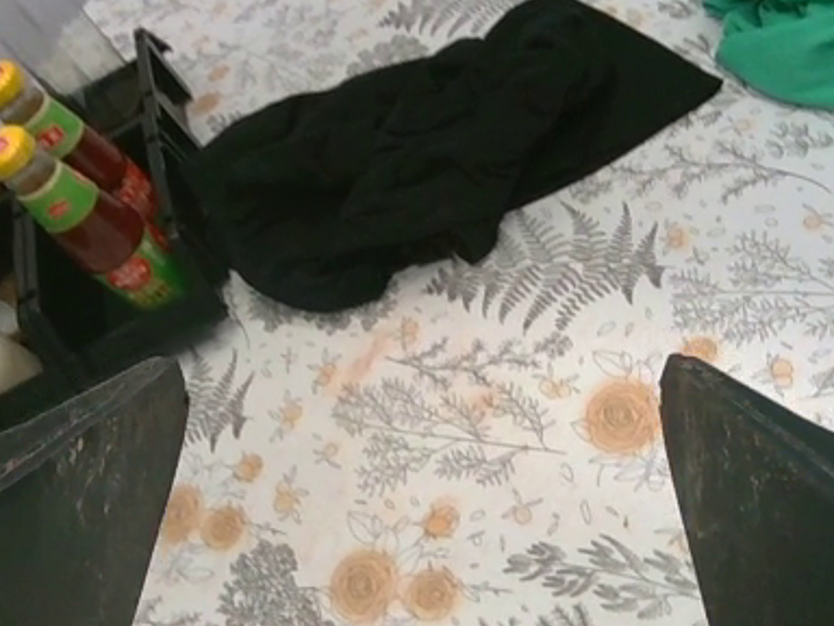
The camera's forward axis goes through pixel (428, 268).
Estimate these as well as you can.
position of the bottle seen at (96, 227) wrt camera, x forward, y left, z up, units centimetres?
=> (54.5, 21.3, 2.6)
